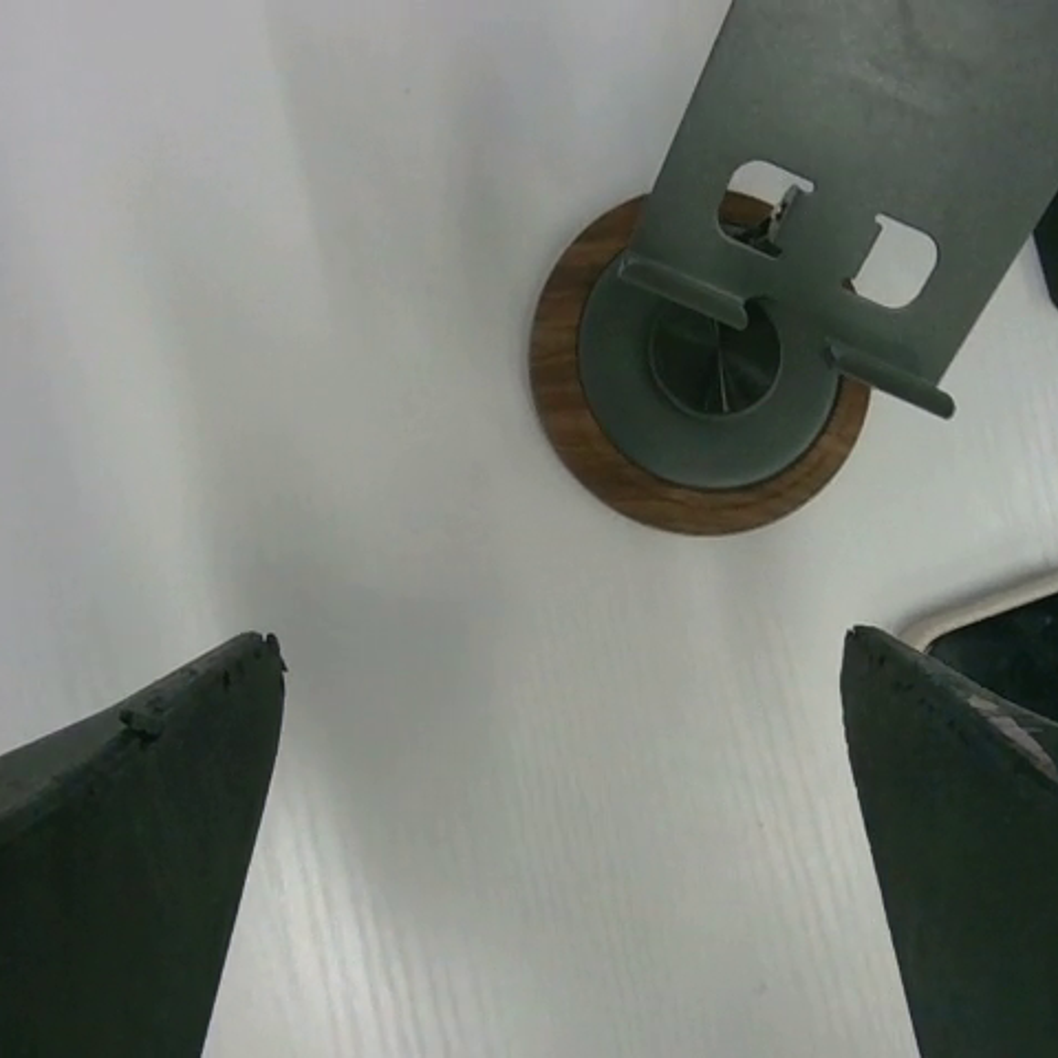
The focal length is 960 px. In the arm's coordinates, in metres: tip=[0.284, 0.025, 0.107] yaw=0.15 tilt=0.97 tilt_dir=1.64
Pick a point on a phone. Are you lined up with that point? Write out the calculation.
Phone: pixel (1054, 644)
Where the gripper would land, going straight down: (521, 636)
Error right in the picture ≈ 0.144 m
Error up in the picture ≈ -0.005 m
Picture right, in the arm's axes = (cos(yaw), sin(yaw)) = (cos(0.15), sin(0.15)) = (0.989, 0.149)
Picture up, in the arm's axes = (-sin(yaw), cos(yaw)) = (-0.149, 0.989)
Move = error right × picture right + error up × picture up = 0.144 × (0.989, 0.149) + (-0.005) × (-0.149, 0.989) = (0.143, 0.017) m
Goal = tip + move = (0.284, 0.025) + (0.143, 0.017) = (0.427, 0.042) m
Length of the move = √(0.143² + 0.017²) = 0.144 m
Lined up (within 0.02 m)? 0.144 ≥ 0.02, so no
